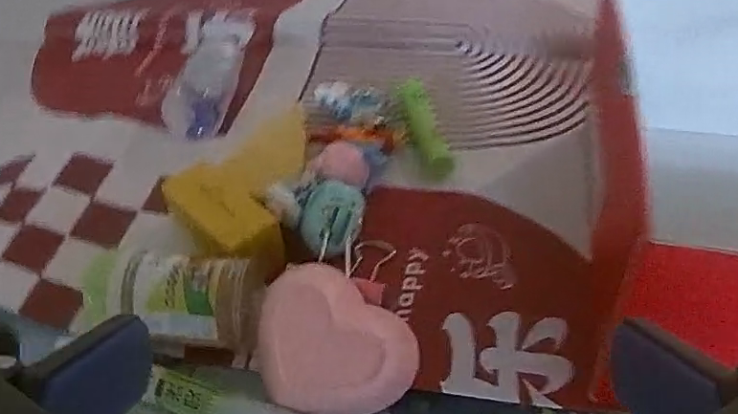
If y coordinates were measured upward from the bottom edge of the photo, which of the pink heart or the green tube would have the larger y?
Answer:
the green tube
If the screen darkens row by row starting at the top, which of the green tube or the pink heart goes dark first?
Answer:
the green tube
